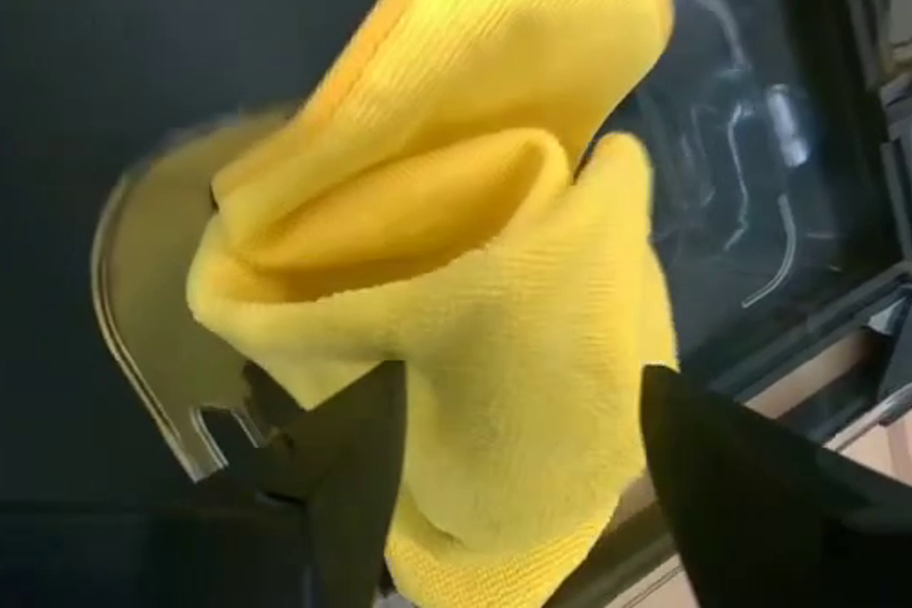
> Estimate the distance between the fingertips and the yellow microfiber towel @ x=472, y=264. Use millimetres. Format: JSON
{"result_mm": 28}
